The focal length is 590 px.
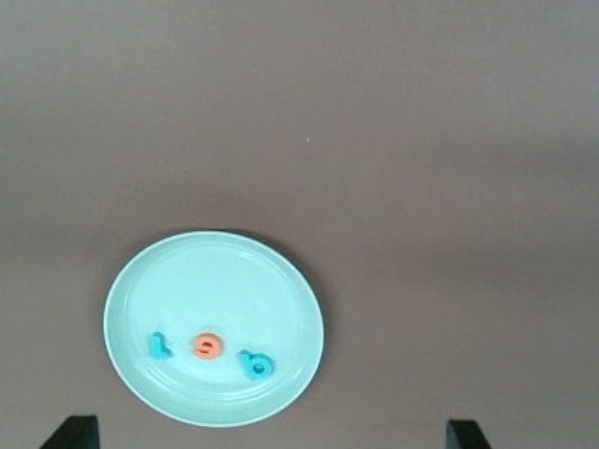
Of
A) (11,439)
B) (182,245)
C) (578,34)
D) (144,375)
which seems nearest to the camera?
(578,34)

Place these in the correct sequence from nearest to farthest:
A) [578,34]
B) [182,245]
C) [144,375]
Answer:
[578,34] < [182,245] < [144,375]

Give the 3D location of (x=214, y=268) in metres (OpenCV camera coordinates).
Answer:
(-0.077, 0.040, 0.536)

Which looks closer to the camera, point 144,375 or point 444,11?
point 444,11

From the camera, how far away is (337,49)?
1.555ft

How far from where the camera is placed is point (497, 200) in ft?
1.66

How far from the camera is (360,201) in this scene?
1.687ft

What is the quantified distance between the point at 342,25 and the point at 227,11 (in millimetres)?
92

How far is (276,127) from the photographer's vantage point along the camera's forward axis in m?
0.50

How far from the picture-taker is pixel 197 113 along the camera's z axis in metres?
0.50

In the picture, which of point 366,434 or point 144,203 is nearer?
point 144,203

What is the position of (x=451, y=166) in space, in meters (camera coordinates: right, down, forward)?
(0.130, -0.049, 0.500)

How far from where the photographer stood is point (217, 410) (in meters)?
0.57

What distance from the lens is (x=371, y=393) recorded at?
576mm

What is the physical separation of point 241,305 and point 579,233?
310 mm

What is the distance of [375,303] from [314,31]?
0.25 meters

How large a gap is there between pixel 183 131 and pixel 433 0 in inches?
9.05

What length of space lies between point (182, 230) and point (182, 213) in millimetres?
16

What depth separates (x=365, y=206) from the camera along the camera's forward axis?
0.52 metres

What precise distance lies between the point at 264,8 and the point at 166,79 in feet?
0.33

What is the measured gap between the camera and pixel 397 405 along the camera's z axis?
0.58 metres

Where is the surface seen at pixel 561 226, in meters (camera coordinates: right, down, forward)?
(0.231, 0.001, 0.511)

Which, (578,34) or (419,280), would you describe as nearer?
(578,34)
